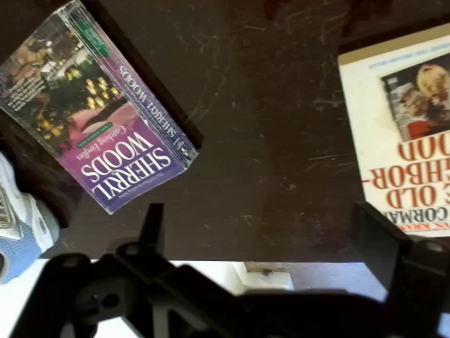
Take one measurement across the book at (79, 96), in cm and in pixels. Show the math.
Real span ≈ 16.7 cm
Opposite edges: (25, 40), (163, 182)
Apparent span = √((163 - 25)² + (182 - 40)²) = 198 px
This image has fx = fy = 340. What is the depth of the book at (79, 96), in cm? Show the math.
Depth = focal length × real span / apparent span = 340 × 16.7 / 198 = 28.7 cm
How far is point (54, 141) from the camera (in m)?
0.322
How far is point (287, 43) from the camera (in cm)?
26.0
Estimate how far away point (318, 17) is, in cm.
24.2
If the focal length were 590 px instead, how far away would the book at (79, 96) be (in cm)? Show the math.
Depth = focal length × real span / apparent span = 590 × 16.7 / 198 = 49.8 cm
